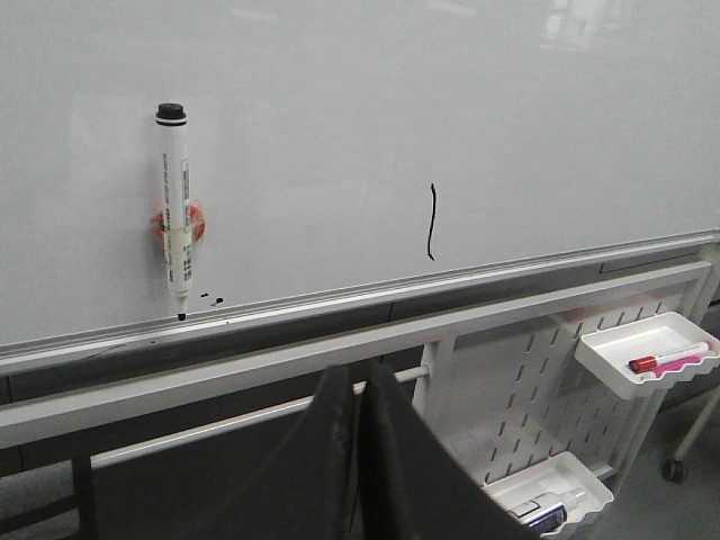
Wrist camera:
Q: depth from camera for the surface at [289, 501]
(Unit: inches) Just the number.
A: 2.7
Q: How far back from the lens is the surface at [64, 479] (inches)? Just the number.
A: 15.1
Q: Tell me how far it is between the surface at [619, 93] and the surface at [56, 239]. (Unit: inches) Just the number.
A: 18.3
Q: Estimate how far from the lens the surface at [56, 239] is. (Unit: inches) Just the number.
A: 12.2
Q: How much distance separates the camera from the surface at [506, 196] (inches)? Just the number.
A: 19.2
